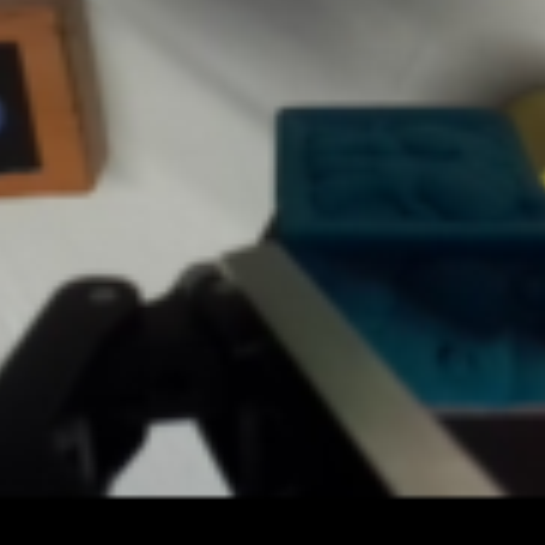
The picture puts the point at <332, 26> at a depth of 32 cm.
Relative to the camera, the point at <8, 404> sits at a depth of 9 cm.
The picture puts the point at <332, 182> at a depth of 14 cm.
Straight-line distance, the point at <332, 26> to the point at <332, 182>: 20 cm.
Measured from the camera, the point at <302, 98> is 34 cm away.
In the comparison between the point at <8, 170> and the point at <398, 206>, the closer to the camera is the point at <398, 206>.
